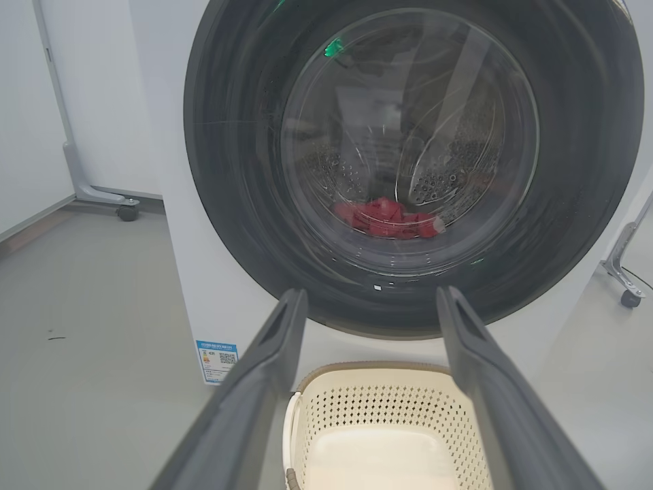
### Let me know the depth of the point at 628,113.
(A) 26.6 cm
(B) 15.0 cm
A

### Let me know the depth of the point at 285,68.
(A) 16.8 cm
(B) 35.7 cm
B

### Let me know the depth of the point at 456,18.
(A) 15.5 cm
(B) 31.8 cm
B

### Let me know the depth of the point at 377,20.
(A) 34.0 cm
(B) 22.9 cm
A

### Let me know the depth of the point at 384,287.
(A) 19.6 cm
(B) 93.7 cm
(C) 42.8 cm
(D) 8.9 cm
C

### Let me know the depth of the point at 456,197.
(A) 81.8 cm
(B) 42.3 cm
B

